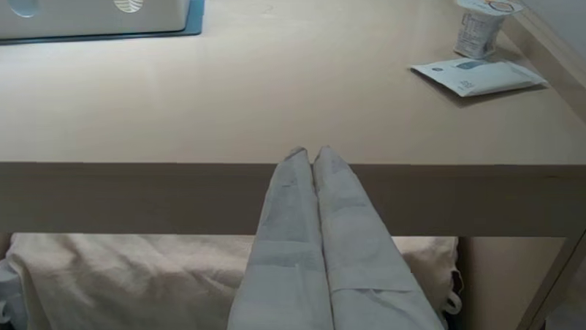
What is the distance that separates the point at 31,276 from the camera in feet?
2.409

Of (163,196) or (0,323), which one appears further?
(0,323)

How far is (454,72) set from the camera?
572mm

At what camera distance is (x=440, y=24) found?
715 mm

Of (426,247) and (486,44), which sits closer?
(486,44)

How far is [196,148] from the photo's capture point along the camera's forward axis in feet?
1.505

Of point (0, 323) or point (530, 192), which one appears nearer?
point (530, 192)

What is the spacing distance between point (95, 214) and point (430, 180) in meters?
0.333

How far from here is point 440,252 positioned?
0.745m

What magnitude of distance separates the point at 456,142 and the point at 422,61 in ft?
0.585

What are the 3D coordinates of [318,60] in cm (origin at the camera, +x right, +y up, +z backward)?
(3.2, 13.1, -61.4)

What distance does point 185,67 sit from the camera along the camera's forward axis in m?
0.596

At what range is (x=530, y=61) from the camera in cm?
61.1

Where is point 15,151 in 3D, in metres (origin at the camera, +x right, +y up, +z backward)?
(-0.269, 0.013, -0.450)

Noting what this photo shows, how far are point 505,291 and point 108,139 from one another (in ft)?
1.810

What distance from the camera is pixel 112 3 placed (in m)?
0.643

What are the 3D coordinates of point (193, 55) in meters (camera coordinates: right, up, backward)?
(-0.129, 0.141, -0.623)

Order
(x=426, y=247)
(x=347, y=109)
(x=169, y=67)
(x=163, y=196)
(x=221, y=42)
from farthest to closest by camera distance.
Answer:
1. (x=426, y=247)
2. (x=221, y=42)
3. (x=169, y=67)
4. (x=347, y=109)
5. (x=163, y=196)

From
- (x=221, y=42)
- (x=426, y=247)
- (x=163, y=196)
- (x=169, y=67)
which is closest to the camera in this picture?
(x=163, y=196)

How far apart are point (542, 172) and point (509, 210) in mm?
50

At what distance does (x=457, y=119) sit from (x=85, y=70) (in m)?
0.441

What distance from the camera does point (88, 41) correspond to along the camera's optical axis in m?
0.660

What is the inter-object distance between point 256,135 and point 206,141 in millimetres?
50
